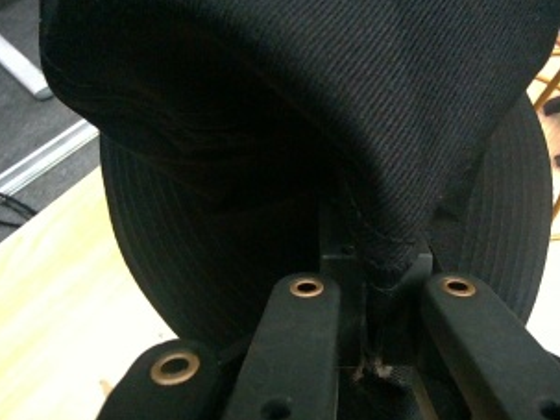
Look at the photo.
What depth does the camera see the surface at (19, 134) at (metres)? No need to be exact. 1.29
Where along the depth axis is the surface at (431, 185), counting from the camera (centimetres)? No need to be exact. 7
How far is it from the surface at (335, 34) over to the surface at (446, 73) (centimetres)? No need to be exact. 2
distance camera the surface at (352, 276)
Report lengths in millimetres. 84
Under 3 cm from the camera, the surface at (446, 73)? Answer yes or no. no
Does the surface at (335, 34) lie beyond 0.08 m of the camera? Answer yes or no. no
